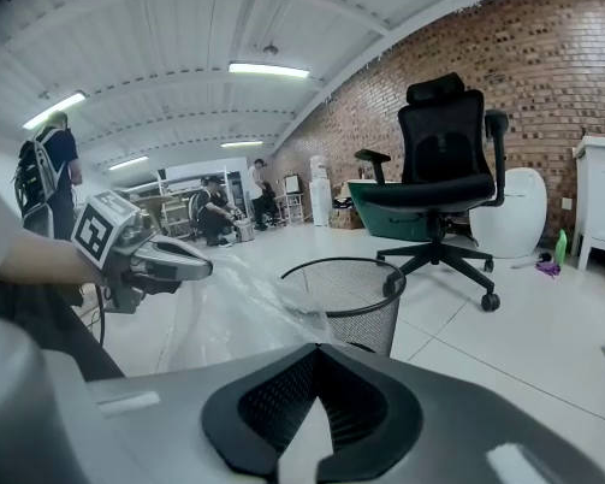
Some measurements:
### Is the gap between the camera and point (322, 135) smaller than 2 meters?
No.

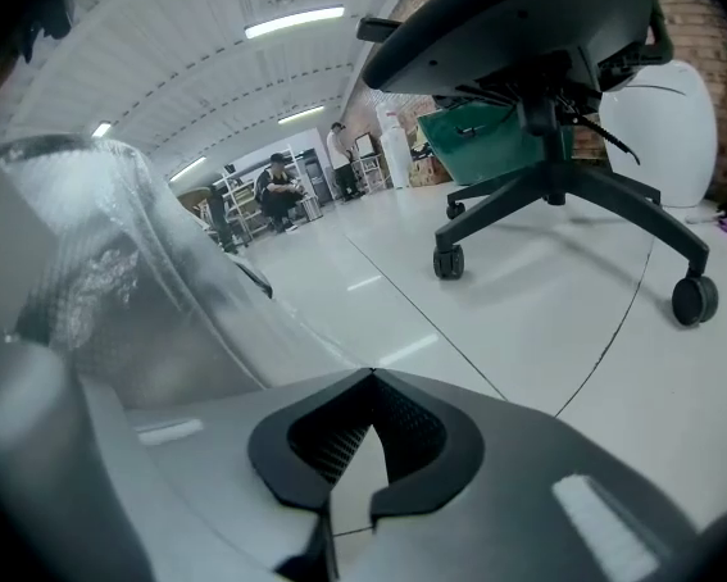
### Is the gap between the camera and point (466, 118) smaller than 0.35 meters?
No.

